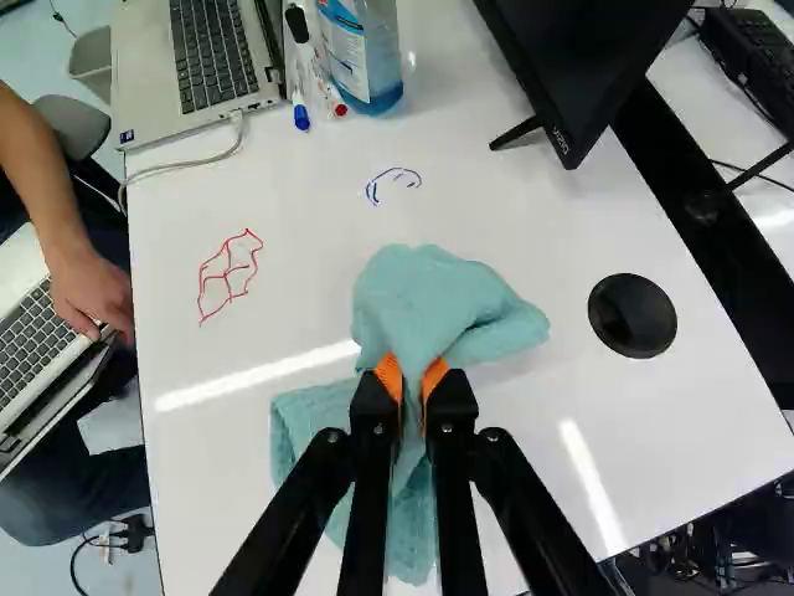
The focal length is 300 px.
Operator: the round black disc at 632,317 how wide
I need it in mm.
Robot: ~92 millimetres.
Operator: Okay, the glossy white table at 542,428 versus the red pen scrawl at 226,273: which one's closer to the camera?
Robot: The glossy white table.
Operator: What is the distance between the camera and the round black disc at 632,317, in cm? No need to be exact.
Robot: ~30 centimetres.
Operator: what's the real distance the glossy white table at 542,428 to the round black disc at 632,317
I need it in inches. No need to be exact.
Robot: ~6 inches.
